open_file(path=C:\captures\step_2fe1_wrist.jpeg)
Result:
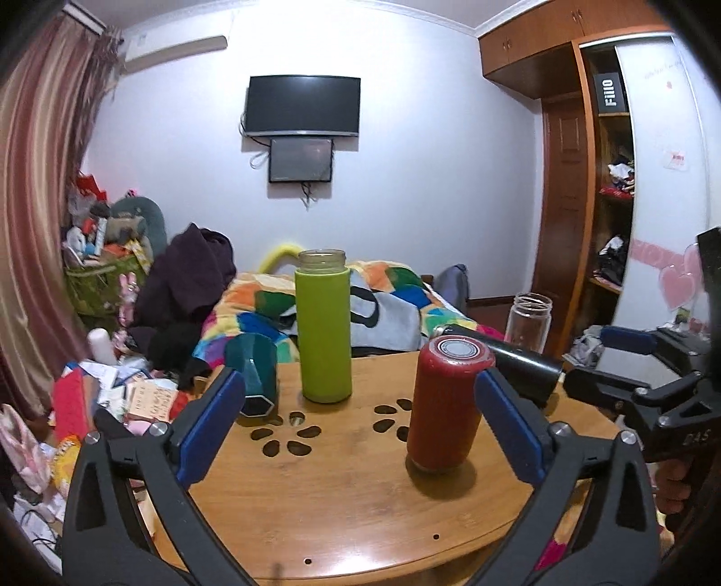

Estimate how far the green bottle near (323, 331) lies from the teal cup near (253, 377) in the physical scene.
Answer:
0.10 m
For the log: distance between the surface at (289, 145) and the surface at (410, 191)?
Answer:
0.89 m
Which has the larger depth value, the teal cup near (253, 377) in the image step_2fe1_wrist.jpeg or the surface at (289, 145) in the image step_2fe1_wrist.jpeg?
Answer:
The surface at (289, 145) in the image step_2fe1_wrist.jpeg
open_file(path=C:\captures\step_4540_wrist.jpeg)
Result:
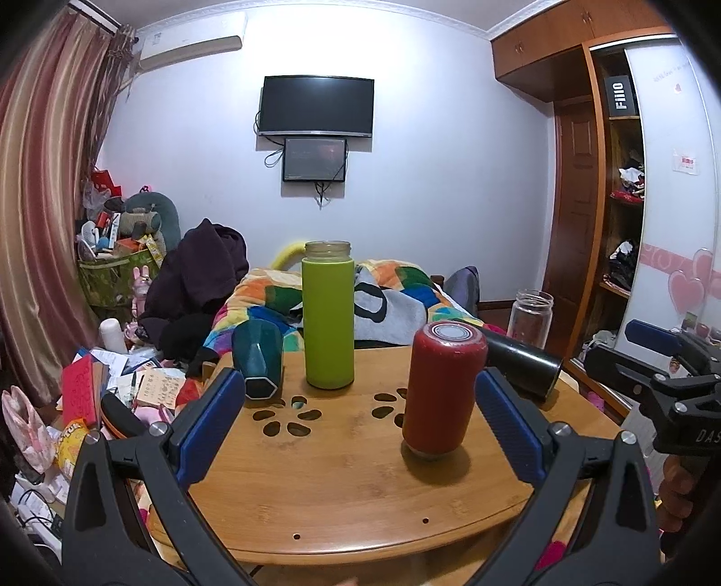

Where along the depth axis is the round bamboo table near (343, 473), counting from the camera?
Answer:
0.21 m
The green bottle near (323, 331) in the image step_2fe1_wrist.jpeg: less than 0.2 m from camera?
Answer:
No
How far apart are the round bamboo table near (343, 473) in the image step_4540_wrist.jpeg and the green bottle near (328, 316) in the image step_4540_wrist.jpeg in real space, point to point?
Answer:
0.17 m
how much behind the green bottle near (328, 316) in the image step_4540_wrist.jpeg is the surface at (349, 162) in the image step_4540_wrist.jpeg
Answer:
1.39 m
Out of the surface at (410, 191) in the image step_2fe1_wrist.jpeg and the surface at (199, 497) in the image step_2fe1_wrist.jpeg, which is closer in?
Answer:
The surface at (199, 497) in the image step_2fe1_wrist.jpeg
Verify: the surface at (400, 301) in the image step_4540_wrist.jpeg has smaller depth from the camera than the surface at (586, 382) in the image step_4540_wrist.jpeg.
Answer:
Yes
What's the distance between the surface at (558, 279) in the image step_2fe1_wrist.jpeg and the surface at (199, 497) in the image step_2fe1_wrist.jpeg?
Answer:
2.68 m
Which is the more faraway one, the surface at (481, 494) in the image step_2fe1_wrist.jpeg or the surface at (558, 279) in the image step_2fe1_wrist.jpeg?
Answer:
The surface at (558, 279) in the image step_2fe1_wrist.jpeg
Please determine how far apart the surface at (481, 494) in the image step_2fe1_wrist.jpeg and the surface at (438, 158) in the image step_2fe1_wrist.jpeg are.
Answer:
2.07 m
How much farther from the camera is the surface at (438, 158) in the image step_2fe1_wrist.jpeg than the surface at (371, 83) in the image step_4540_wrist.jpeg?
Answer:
0.35 m
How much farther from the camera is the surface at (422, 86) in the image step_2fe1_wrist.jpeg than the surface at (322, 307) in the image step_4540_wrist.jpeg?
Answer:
1.29 m
